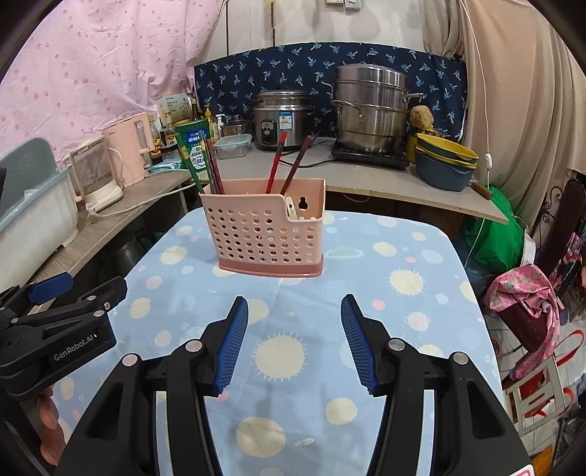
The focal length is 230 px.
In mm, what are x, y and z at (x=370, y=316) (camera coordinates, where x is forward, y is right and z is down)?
(304, 110, 101)

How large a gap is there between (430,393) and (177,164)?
93.6 cm

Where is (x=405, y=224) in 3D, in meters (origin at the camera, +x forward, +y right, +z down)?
(0.501, 0.269, -0.052)

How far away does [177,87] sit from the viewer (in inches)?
35.87

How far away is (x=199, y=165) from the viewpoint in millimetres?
724

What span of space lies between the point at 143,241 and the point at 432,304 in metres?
0.836

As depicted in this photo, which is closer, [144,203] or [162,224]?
[144,203]

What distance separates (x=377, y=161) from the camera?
2.362 feet

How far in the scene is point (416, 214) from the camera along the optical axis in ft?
2.237

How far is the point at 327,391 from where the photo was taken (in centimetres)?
22.2

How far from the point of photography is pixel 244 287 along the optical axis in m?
0.361

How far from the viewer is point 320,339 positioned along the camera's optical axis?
0.918ft

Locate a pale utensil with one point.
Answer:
[291,209]

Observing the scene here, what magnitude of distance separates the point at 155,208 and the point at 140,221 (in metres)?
0.087

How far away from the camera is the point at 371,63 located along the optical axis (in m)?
0.765

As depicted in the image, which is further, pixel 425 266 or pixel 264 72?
pixel 264 72

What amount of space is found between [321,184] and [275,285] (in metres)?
0.176

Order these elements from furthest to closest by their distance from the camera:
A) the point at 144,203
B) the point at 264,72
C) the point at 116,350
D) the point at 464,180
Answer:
the point at 264,72 → the point at 464,180 → the point at 144,203 → the point at 116,350
